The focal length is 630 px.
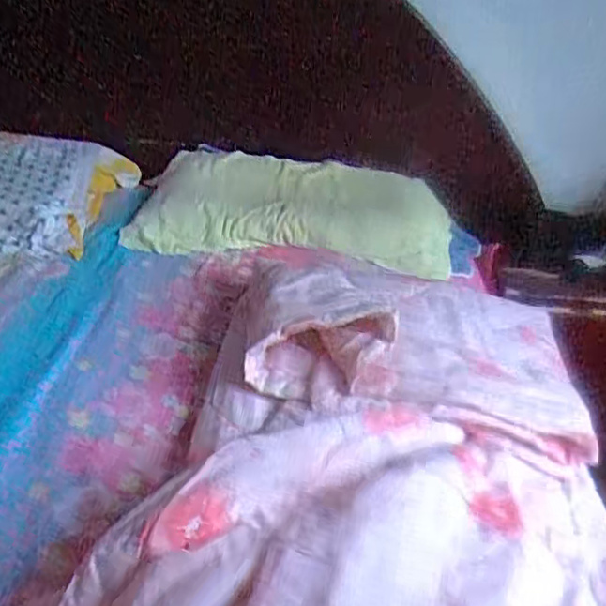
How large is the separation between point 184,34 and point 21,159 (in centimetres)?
46.9

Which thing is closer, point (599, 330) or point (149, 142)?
point (599, 330)

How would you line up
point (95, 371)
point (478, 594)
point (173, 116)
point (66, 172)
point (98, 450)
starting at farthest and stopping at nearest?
point (173, 116) > point (66, 172) > point (95, 371) > point (98, 450) > point (478, 594)

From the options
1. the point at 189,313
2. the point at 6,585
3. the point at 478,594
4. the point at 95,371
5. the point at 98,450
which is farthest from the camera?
the point at 189,313

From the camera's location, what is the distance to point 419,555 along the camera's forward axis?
56.3cm

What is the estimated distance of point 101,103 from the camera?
165.6 cm

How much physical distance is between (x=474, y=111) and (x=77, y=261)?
80.5 cm

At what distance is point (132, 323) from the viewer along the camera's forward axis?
104.7cm

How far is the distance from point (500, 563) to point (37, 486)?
1.731ft

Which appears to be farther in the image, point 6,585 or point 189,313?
point 189,313

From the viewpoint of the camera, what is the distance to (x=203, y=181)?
1.516 metres

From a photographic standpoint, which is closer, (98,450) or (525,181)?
(98,450)

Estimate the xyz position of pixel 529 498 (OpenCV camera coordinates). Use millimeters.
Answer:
(254, 220, 707)

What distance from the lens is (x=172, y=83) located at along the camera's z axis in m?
1.501

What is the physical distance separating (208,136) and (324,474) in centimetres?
115.2

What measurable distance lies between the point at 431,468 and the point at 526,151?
2.845 feet

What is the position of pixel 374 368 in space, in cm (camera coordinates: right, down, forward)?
(9.3, 8.4, 81.6)

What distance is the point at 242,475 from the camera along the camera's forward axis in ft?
2.015

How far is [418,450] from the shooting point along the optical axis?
688 mm

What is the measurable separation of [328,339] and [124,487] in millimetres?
315

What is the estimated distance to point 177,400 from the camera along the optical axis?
2.937 ft

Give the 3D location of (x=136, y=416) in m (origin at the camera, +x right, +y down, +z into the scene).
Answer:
(-0.227, 0.154, 0.859)

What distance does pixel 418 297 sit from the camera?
97.5cm
